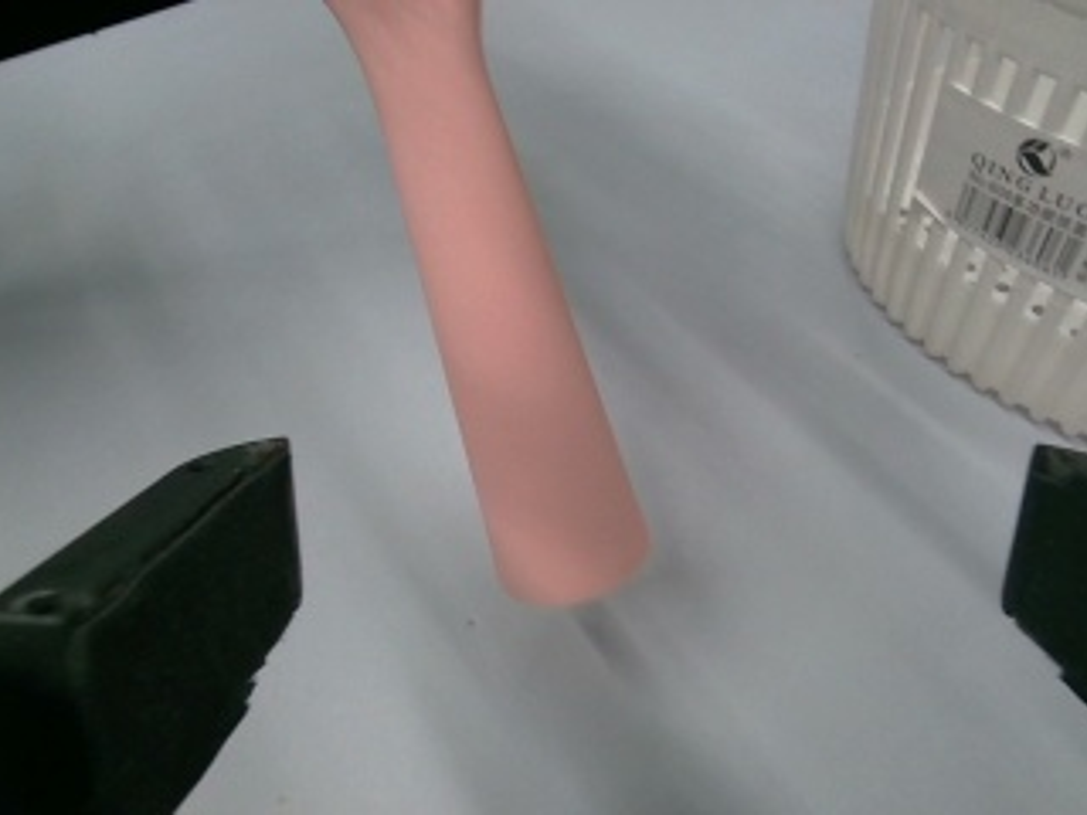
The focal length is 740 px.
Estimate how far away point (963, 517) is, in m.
0.170
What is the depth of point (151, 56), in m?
0.373
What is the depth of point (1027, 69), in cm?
13.5
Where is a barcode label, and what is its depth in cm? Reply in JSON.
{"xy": [1010, 222], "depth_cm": 15.3}
